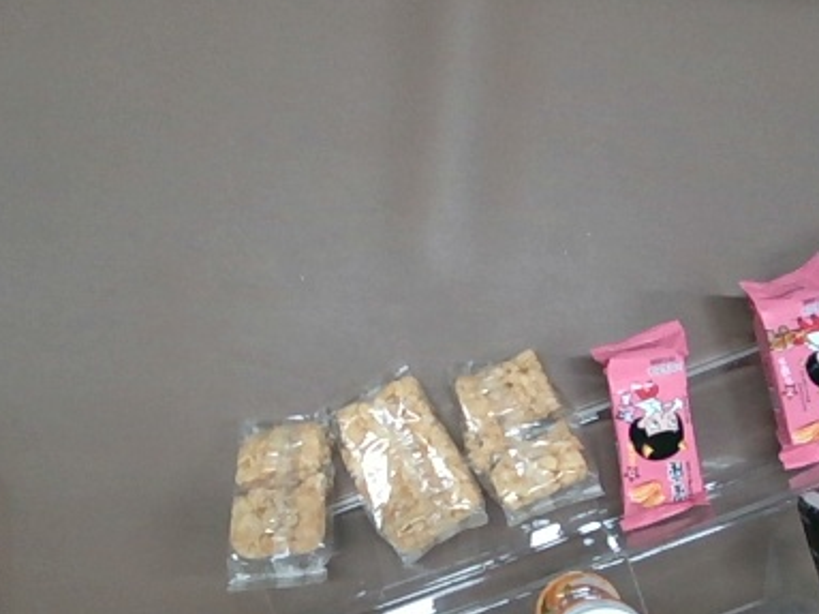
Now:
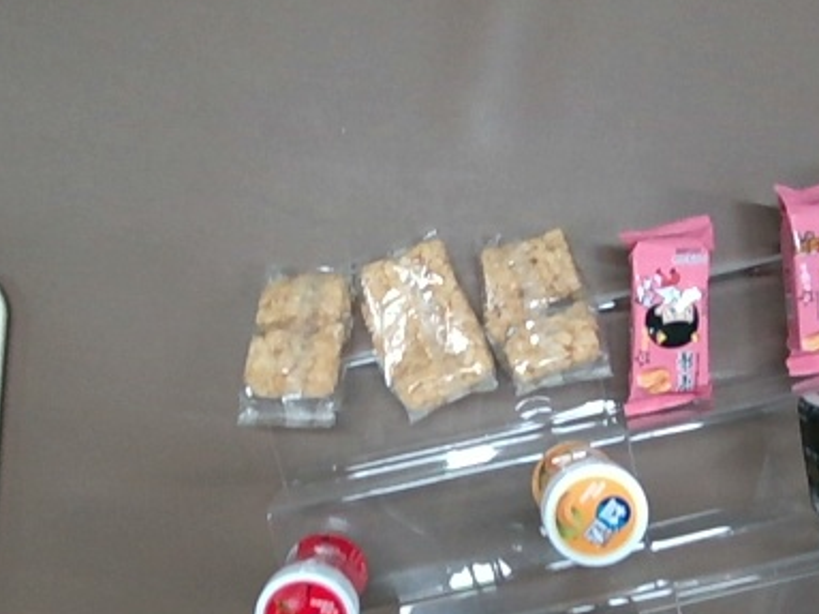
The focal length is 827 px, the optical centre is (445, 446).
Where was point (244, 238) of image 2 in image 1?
[216, 396]
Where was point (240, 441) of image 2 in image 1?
[235, 600]
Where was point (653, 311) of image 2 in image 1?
[636, 425]
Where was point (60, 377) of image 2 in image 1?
[46, 558]
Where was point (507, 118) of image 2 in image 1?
[464, 246]
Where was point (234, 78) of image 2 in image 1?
[188, 242]
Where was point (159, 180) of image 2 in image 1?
[125, 350]
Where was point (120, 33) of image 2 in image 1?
[72, 213]
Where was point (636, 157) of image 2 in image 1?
[597, 267]
